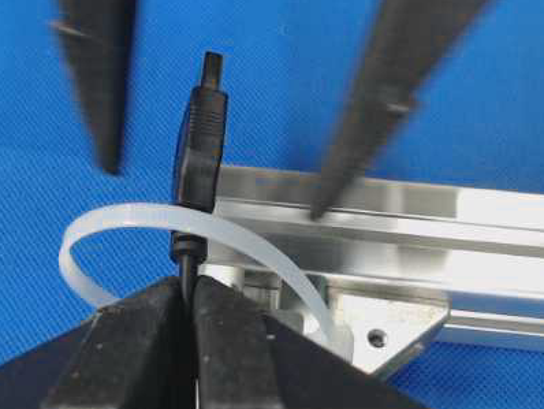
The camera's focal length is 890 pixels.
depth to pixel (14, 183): 253mm
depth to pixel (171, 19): 293mm
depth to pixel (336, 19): 294mm
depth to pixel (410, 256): 208mm
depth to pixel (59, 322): 229mm
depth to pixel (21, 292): 234mm
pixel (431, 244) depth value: 211mm
